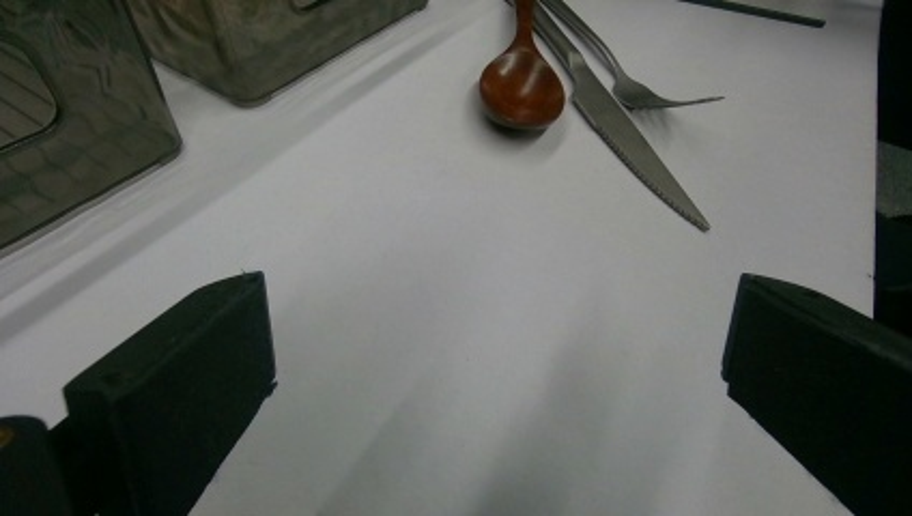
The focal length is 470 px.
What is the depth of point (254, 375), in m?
0.078
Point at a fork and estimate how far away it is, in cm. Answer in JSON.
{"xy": [639, 95], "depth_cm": 24.6}
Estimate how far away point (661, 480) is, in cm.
13.3
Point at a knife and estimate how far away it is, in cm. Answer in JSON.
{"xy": [629, 147], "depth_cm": 22.0}
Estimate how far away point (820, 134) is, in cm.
24.9
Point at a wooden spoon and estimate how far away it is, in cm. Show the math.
Position in the image: (521, 91)
Edges: (480, 82), (546, 60)
Span in pixels = √((546 − 480)² + (82 − 60)²) = 70 px
Real span ≈ 3.5 cm
Depth = focal length × real span ÷ span in pixels = 470 × 3.5 ÷ 70 = 23.5 cm
